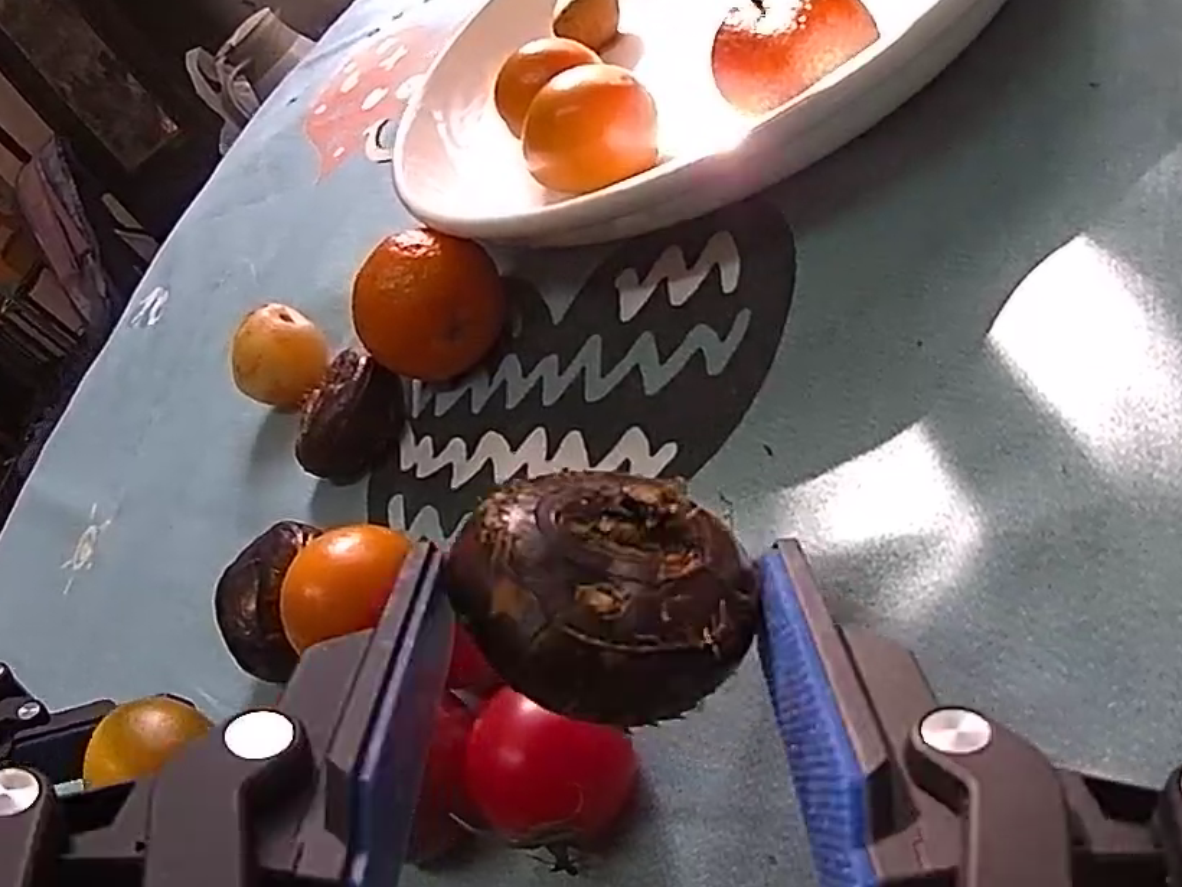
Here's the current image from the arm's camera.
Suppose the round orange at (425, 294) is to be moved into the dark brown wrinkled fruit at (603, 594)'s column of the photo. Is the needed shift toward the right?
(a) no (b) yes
b
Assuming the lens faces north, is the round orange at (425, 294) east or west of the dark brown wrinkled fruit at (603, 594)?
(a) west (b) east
a
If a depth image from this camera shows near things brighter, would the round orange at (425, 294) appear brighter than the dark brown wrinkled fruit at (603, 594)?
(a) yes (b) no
b
